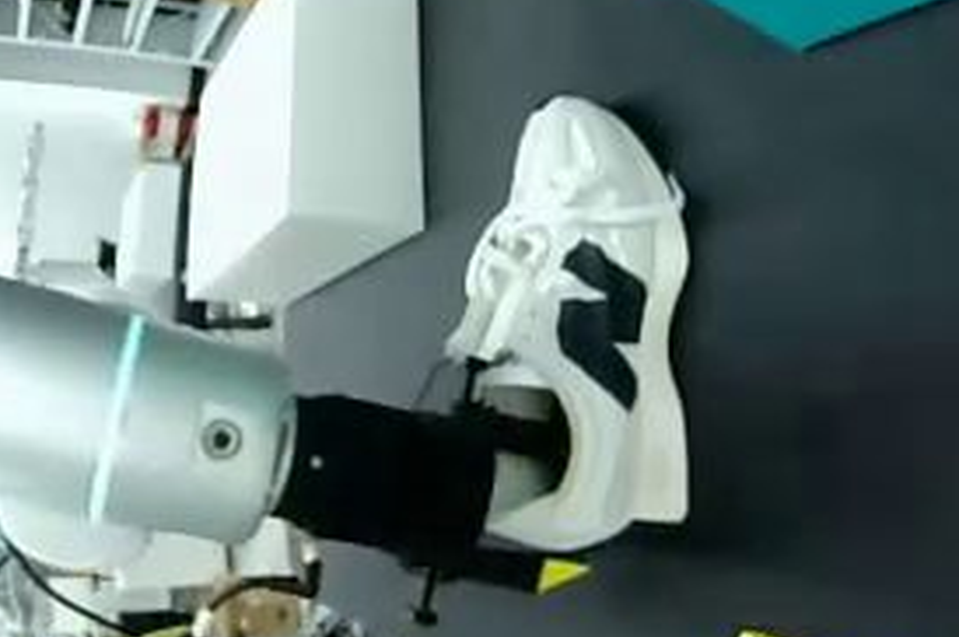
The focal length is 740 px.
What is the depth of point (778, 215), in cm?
38.0
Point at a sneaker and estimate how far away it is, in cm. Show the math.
Pixel: (579, 267)
Opposite edges: (460, 325), (670, 325)
Apparent size = 670 - 460 = 210 px
Physical size ≈ 12.6 cm
Distance = focal length × physical size / apparent size = 740 × 12.6 / 210 = 44.4 cm
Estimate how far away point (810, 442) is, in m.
0.36
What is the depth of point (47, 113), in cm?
419.4
